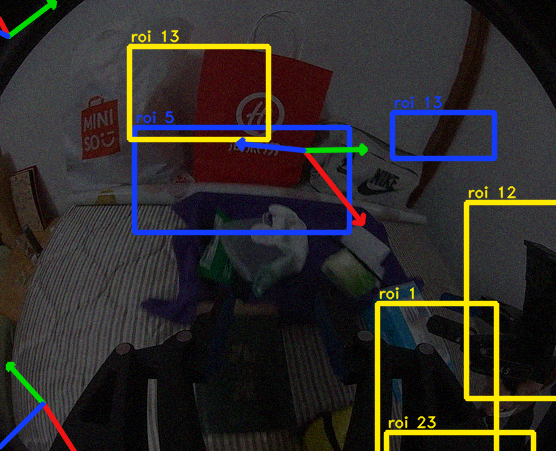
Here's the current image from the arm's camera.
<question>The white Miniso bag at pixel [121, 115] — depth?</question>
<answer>approx. 21.2 cm</answer>
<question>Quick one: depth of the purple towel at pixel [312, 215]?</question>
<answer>approx. 39.2 cm</answer>
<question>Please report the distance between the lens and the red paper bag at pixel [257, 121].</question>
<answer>approx. 33.6 cm</answer>
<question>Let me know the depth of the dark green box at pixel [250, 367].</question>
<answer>approx. 15.0 cm</answer>
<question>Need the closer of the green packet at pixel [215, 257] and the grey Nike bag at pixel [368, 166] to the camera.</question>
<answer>the green packet</answer>
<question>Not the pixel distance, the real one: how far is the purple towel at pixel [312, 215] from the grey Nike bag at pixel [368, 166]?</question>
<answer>approx. 18.2 cm</answer>
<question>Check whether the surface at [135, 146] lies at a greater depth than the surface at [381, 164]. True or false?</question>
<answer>false</answer>
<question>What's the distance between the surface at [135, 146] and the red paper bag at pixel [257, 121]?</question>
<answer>approx. 21.3 cm</answer>
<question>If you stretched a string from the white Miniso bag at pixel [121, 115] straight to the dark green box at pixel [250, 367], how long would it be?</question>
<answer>approx. 36.0 cm</answer>
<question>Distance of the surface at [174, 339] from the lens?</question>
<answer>approx. 7.3 cm</answer>
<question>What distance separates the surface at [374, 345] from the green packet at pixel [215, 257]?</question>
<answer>approx. 22.7 cm</answer>
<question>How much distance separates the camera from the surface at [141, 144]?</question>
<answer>approx. 26.5 cm</answer>
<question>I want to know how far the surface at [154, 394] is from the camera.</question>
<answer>approx. 15.1 cm</answer>
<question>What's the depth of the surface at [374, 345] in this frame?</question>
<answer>approx. 6.9 cm</answer>
